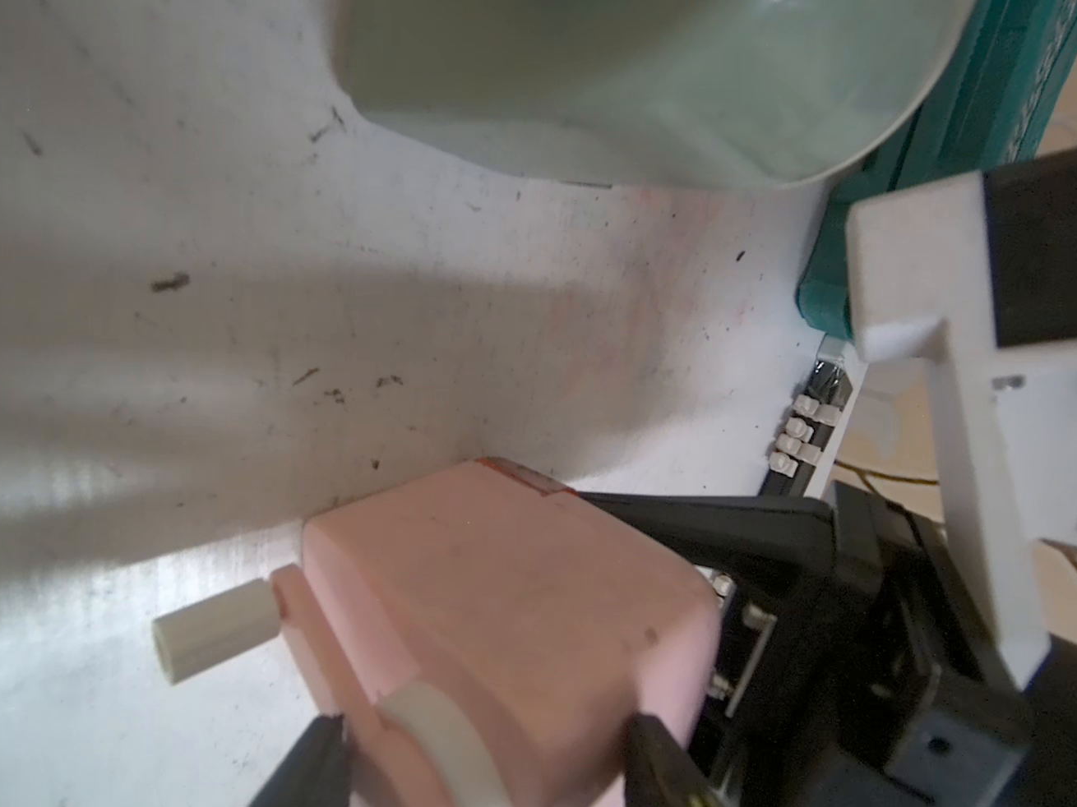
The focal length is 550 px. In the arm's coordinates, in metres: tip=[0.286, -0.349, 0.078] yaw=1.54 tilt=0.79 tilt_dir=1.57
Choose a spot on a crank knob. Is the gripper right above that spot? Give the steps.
Crank knob: at (211, 642)
Spot straight below the gripper: (487, 744)
Offset right in the image: about -0.026 m
Offset up in the image: about 0.005 m
Image right, in the arm's axes = (cos(yaw), sin(yaw)) = (cos(1.54), sin(1.54)) = (0.031, 1.000)
Image up, in the arm's axes = (-sin(yaw), cos(yaw)) = (-1.000, 0.031)
Move = offset right * image right + offset up * image up = -0.026 * (0.031, 1.000) + 0.005 * (-1.000, 0.031) = (-0.006, -0.026) m
Goal = tip + move = (0.286, -0.349) + (-0.006, -0.026) = (0.280, -0.375) m
Distance to move = sqrt((-0.006)^2 + (-0.026)^2) = 0.027 m
Lined up (within 0.02 m)? 0.027 >= 0.02, so no
